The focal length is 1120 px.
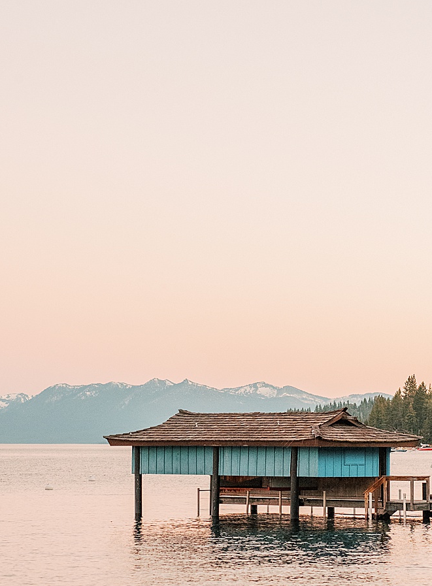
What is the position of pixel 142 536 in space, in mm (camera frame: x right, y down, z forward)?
(-4651, 15445, 70767)

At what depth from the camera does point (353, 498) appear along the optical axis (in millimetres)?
67174

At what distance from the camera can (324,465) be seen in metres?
66.6

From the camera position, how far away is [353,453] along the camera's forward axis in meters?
66.8

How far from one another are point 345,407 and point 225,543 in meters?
16.7

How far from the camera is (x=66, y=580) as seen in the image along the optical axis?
163 feet

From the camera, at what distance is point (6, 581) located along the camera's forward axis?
50.3 meters

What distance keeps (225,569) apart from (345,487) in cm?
1884

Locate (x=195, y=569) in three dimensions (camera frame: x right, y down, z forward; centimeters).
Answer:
(-95, 1267, 5072)

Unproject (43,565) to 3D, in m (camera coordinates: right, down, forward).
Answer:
(-8.67, 13.80, 56.75)

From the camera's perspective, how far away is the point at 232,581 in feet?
153

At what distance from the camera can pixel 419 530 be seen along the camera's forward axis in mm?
68200

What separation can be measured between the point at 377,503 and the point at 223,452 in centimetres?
1006

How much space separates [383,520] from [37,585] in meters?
28.3

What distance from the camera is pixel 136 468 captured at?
71.6m

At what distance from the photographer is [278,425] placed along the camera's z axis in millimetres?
67723

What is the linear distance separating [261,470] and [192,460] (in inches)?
167
